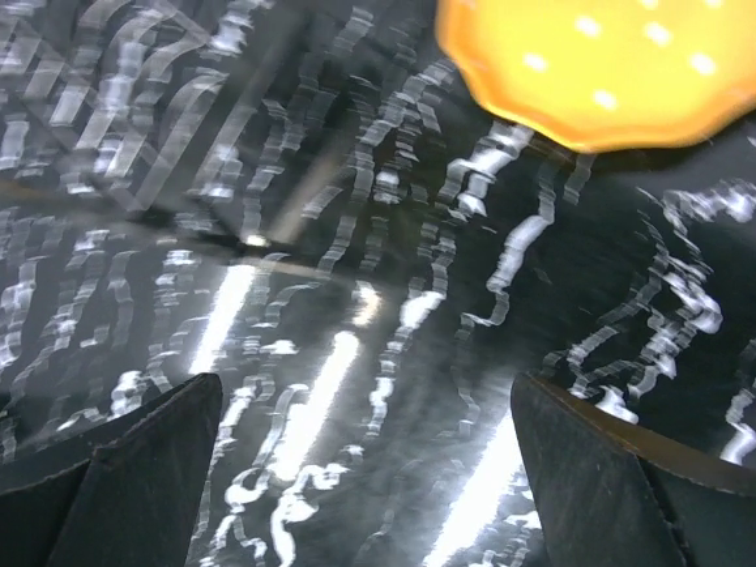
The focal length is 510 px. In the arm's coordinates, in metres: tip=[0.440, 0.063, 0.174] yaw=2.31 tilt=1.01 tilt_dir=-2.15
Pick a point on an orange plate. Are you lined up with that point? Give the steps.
Orange plate: pixel (605, 75)
Spot straight below the gripper: (472, 374)
Error right in the picture: about 0.078 m
Error up in the picture: about 0.156 m
Picture right, in the arm's axes = (cos(yaw), sin(yaw)) = (cos(2.31), sin(2.31)) = (-0.674, 0.739)
Picture up, in the arm's axes = (-sin(yaw), cos(yaw)) = (-0.739, -0.674)
Move = error right * picture right + error up * picture up = 0.078 * (-0.674, 0.739) + 0.156 * (-0.739, -0.674) = (-0.168, -0.048) m
New position = tip + move = (0.440, 0.063) + (-0.168, -0.048) = (0.272, 0.015) m
Length of the move = sqrt((-0.168)^2 + (-0.048)^2) = 0.175 m
Lined up (within 0.02 m)? 0.175 >= 0.02, so no
